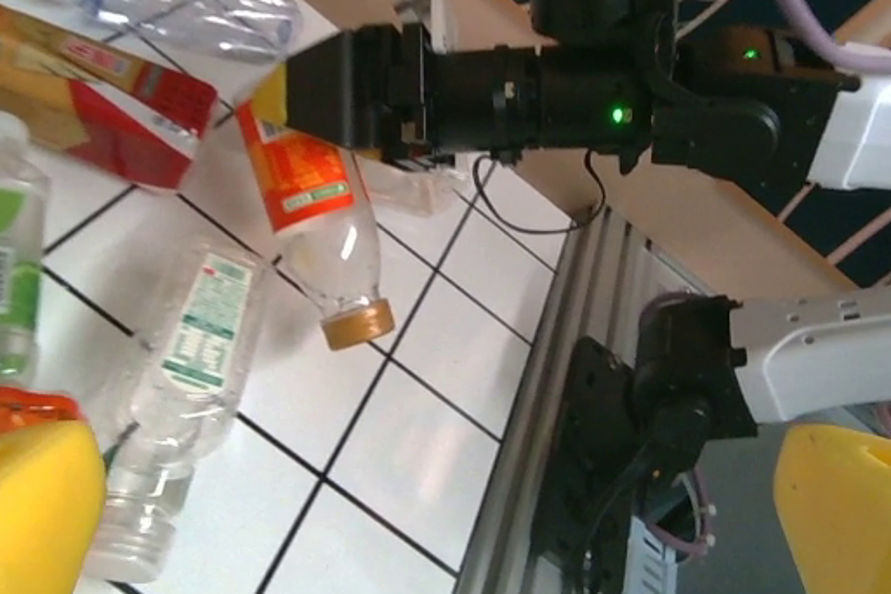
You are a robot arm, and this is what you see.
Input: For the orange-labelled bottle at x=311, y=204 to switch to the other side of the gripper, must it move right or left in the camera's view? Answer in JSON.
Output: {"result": "right"}
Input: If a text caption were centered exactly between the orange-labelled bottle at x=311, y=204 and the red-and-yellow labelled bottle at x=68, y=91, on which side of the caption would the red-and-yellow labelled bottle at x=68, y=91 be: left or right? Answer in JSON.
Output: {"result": "left"}
